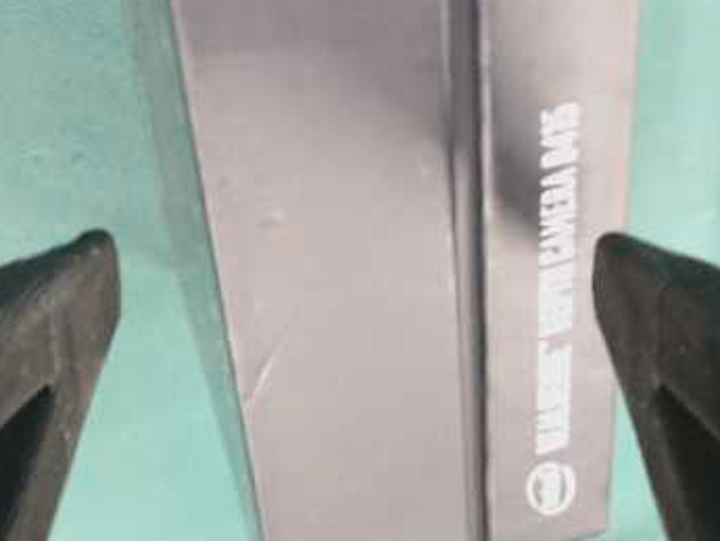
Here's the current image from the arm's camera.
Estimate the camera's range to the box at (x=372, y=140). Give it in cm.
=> 15.4 cm
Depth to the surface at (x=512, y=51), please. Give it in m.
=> 0.151 m
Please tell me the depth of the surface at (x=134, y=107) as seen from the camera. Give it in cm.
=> 24.0 cm
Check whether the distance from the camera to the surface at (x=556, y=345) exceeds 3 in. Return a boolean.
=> true
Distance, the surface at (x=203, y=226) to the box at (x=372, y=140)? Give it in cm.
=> 2.4 cm
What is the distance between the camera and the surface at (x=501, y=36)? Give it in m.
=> 0.149 m
